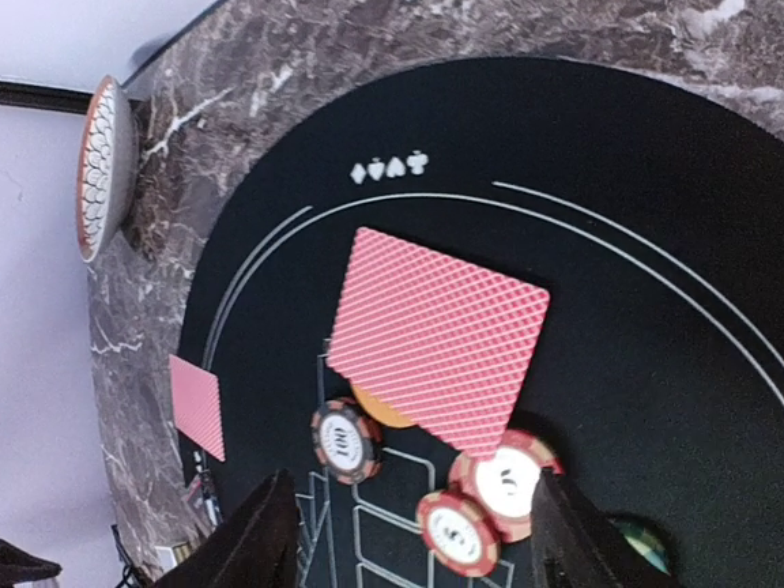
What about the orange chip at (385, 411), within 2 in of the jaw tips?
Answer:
No.
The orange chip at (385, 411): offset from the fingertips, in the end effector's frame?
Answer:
Left: 0.5 in, down: 1.8 in, forward: 3.0 in.
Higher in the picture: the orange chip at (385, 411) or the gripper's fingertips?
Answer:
The orange chip at (385, 411).
